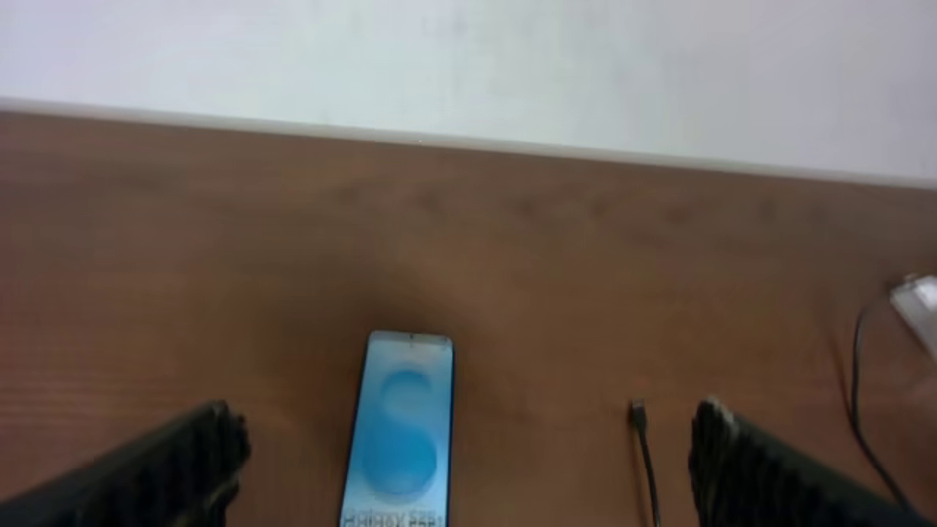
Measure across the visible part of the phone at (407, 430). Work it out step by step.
True size ~ 7.2 cm
Edges: (355, 428), (450, 433)
Size in pixels = sqrt((450 - 355)**2 + (433 - 428)**2) = 95 px
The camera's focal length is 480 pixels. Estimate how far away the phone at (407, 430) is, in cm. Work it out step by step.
Distance from the camera = focal length * true size / size in pixels = 480 * 7.2 / 95 = 36.4 cm
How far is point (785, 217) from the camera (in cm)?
62.4
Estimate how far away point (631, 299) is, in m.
0.492
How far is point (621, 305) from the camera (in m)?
0.484
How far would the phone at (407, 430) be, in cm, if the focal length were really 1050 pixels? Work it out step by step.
Distance from the camera = focal length * true size / size in pixels = 1050 * 7.2 / 95 = 79.6 cm
